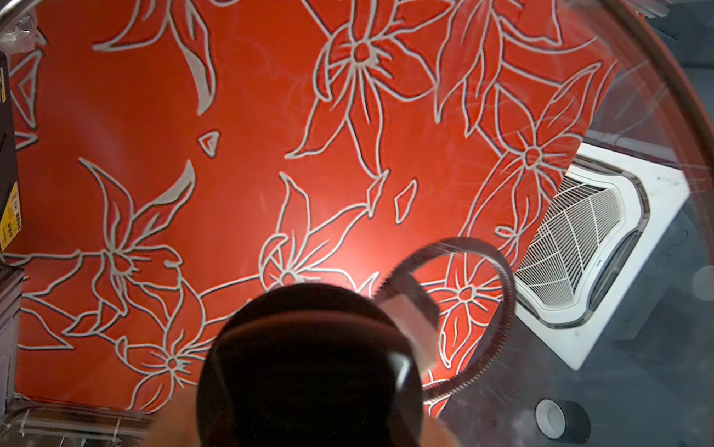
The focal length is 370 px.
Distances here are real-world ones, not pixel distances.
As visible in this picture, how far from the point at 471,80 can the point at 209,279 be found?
57.4 cm

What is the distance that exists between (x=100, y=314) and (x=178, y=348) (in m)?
0.157

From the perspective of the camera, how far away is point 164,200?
23.23 inches

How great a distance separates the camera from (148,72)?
0.514 metres

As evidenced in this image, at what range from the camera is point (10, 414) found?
25.39 inches

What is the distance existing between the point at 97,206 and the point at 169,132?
0.173 m

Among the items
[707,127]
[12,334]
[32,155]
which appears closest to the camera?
[707,127]

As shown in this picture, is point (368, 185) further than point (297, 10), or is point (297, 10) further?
point (368, 185)

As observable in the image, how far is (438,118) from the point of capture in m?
0.663

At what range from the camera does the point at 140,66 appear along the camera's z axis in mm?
508

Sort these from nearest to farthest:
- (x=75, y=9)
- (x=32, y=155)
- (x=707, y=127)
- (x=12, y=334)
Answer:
(x=707, y=127) < (x=75, y=9) < (x=32, y=155) < (x=12, y=334)

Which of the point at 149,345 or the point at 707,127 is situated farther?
the point at 149,345

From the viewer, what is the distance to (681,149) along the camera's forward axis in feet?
0.496

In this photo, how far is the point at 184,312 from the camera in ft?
2.218

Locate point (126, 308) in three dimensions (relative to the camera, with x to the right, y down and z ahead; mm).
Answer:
(-430, 148, 643)

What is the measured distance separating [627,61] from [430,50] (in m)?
0.521

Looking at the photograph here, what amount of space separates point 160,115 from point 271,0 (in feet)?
0.787

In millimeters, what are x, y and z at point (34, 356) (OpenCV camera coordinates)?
(-605, 234, 631)

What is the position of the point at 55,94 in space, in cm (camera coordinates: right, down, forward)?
(-45.6, -18.2, 49.1)

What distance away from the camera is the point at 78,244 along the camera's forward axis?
1.900 ft

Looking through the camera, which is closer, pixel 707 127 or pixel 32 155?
pixel 707 127

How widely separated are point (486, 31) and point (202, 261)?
0.615 meters

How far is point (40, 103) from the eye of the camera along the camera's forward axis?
49.1cm
